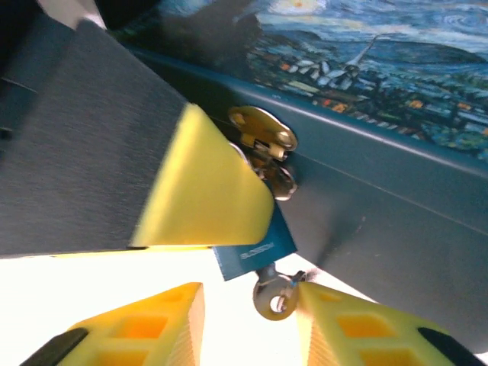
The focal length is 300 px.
Where would you grab the box near (x=396, y=152), its right or left side, to pull it in toward the middle of the image?
left
Which image half, left or right, should the arm drop a lid in so it shares a side with the part of the box near (x=396, y=152)?
right
If the items were listed from top to bottom as they appear in the image, would the brass hasp near (x=262, y=136) come after the key near (x=274, y=296)?
no
